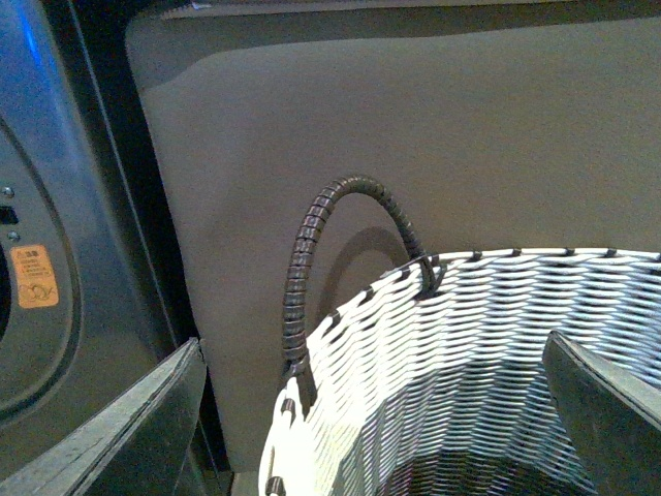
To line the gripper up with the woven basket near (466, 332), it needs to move one hundred five millimetres to the right.
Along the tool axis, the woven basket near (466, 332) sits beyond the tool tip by one hundred ninety millimetres.
